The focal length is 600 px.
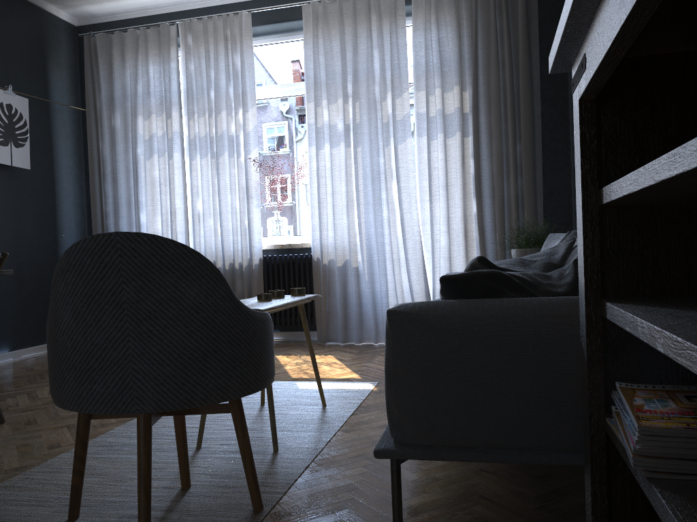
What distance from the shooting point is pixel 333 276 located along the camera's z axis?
16.2 ft

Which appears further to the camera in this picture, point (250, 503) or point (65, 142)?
point (65, 142)

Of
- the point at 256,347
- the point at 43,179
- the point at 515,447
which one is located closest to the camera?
the point at 515,447

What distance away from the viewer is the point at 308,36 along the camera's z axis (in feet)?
16.1

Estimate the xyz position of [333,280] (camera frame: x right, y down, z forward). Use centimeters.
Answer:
(-13, 8, 494)

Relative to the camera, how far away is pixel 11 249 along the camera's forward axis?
4.76 m

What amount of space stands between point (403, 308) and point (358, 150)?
11.2 feet

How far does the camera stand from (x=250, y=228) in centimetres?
504

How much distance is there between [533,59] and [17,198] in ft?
13.7

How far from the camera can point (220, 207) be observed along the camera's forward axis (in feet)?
16.7

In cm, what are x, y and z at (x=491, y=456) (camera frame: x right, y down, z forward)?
(36, 46, 151)

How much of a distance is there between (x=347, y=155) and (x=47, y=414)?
9.40 feet

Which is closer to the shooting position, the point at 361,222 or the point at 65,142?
the point at 361,222

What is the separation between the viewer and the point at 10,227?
4.76 m

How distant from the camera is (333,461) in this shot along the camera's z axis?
7.00ft

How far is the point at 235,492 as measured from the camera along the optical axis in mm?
1883

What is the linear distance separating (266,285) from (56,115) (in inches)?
94.7

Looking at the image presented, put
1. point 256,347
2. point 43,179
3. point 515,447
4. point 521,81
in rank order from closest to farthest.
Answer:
point 515,447 → point 256,347 → point 521,81 → point 43,179

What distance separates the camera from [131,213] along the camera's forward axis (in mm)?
5359

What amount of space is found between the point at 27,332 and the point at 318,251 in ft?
8.02

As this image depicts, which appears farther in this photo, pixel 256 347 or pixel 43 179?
pixel 43 179

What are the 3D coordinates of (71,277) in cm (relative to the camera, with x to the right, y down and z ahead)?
(-68, 2, 149)

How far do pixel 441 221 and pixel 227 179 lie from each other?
1.84 metres
